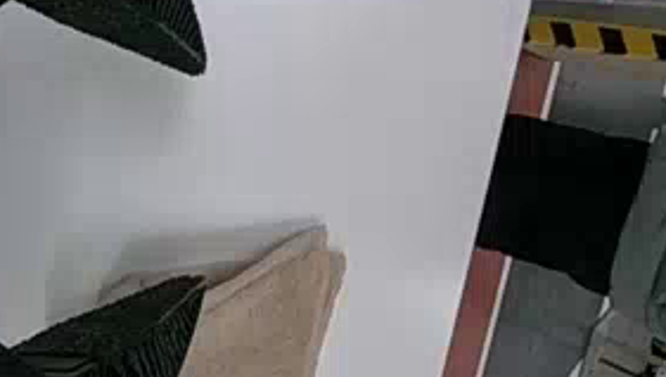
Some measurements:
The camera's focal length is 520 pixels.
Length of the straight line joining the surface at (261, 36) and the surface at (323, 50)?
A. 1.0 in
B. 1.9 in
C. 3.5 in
B.
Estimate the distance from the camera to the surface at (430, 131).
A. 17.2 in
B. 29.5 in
A.
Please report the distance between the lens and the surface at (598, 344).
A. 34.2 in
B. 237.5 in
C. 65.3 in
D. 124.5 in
B.
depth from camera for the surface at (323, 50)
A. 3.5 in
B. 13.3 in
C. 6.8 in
B.
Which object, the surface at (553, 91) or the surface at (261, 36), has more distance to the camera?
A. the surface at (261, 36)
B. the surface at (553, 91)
B.
